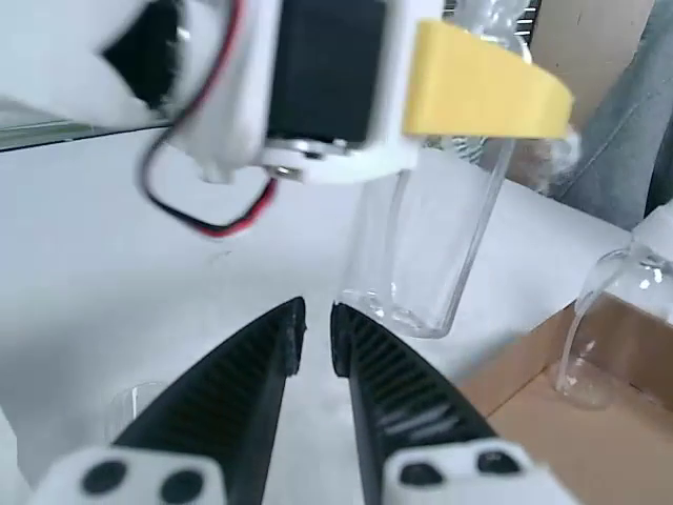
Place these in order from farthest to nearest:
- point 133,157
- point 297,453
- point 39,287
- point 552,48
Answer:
point 552,48, point 133,157, point 39,287, point 297,453

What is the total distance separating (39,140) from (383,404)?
0.64m

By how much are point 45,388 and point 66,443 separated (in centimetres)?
4.5

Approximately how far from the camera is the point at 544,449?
254 mm

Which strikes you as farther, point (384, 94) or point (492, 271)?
point (492, 271)

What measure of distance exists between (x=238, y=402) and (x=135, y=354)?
0.23 meters

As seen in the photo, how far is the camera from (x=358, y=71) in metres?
0.11

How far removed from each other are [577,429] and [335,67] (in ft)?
0.82

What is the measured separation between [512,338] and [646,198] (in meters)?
0.22

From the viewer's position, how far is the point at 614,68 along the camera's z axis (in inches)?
39.84

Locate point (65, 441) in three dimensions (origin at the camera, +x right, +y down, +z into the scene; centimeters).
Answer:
(-14.4, 9.7, 24.4)

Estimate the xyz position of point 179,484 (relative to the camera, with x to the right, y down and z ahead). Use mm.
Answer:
(-25, 35, 71)

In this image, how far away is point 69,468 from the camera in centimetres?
7.2

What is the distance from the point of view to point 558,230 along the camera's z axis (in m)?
0.46

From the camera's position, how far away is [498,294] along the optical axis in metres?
0.37

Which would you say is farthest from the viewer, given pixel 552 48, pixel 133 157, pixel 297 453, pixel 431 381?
pixel 552 48

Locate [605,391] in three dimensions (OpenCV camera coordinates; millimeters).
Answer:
(155, 83, 285)

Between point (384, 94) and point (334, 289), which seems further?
point (334, 289)

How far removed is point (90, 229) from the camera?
416 millimetres

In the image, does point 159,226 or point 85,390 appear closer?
point 85,390

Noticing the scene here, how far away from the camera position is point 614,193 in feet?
1.51

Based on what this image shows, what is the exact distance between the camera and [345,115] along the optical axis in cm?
11.1

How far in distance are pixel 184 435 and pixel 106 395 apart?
0.720 feet
